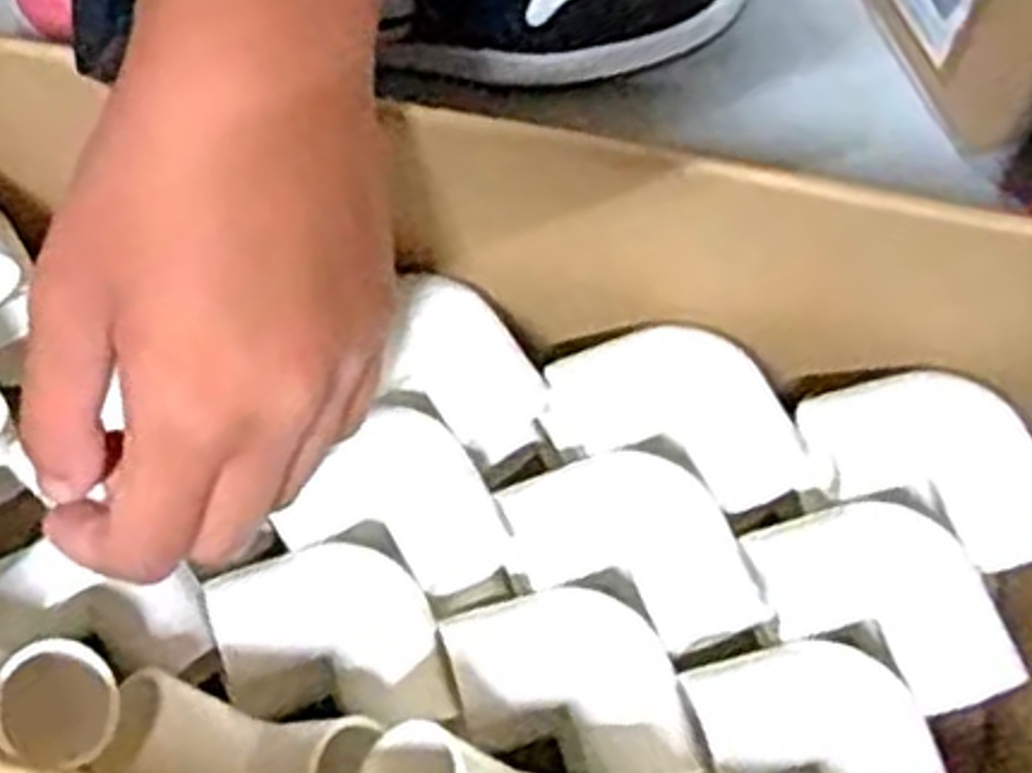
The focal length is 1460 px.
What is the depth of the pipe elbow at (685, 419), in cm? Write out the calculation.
Edges: (543, 372), (813, 476)
Real size ≈ 8.2 cm
Size in the image = √((813 − 543)² + (476 − 372)²) = 289 px
Distance = focal length × real size / size in the image = 1460 × 8.2 / 289 = 41.4 cm
